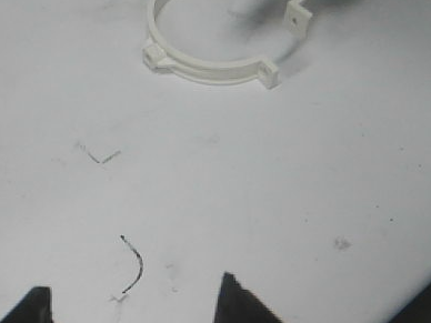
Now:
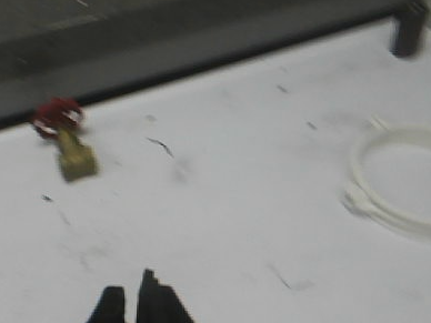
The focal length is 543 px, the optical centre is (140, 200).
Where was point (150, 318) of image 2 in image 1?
on the gripper
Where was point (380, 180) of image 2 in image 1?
[178, 29]
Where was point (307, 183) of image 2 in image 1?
[106, 48]
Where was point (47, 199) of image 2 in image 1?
out of view
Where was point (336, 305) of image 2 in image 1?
[146, 171]
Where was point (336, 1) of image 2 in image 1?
out of view
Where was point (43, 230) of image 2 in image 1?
out of view
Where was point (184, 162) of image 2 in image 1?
out of view
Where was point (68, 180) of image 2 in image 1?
out of view
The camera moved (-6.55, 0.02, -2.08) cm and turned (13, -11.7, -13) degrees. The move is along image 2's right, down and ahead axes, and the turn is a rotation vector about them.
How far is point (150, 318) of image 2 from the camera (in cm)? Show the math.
Same point in image 1: it moves with the camera, so can't triangulate
Estimated depth ≈ 10.7 cm
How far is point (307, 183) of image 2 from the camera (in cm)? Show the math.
Same point in image 1: (106, 48)
Lens distortion: small
Corrected for the turn = (106, 48) rotated by (-13, 11.7, 13) degrees = (237, 182)
Disparity in x = 237 - 307 = -70 px
Pixels from centre = 237 - 140 = 97 px
Depth = (focal length * move right - pixels from centre * move ahead) / disparity = (543 * (-6.55) - 97 * (-2.08)) / (-70) = (-3556.65 - (-201.76)) / (-70) = -3354.89 / (-70) = 47.9 cm
